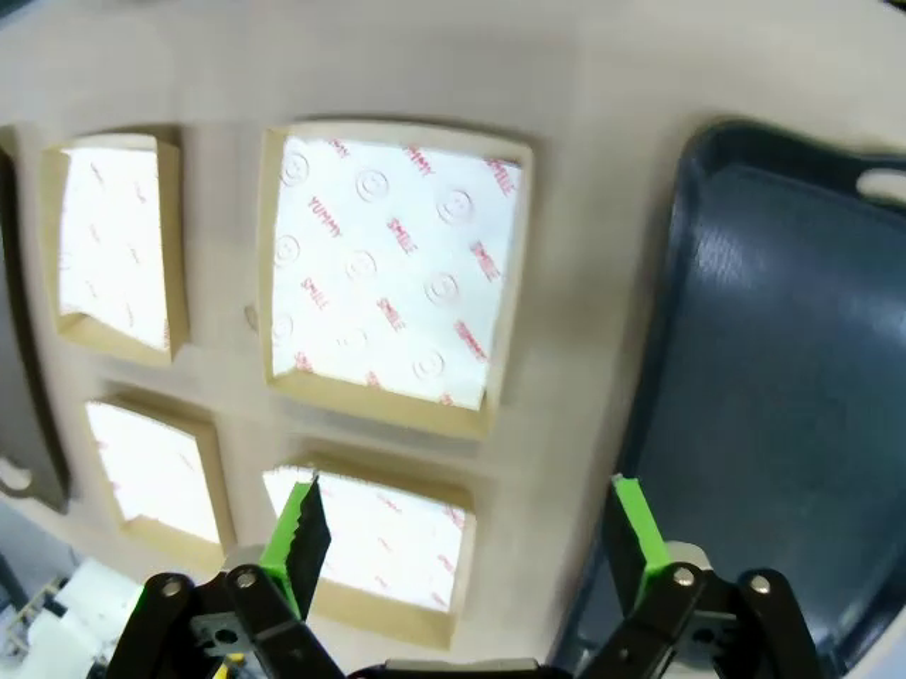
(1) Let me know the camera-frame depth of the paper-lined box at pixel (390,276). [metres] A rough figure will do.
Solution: around 0.27 m
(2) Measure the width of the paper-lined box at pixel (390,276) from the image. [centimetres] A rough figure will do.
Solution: around 14 cm
